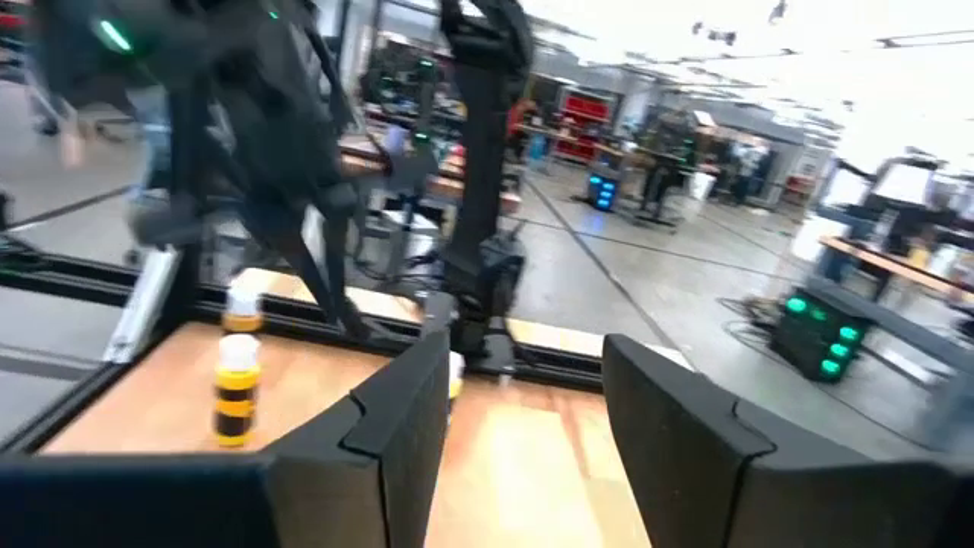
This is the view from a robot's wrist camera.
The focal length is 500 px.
1. Should the TCP slide left or right to align with the yellow bottle located at (238, 370)?
A. left B. right
A
2. how much further does the gripper need to advance to be level with the yellow bottle located at (238, 370)
A. 26.4 cm B. 266.3 cm C. 123.3 cm D. 57.1 cm
A
3. vertical offset, wrist-cam image, gripper line to the yellow bottle located at (238, 370)
A. up by 17.1 cm B. down by 17.1 cm
B
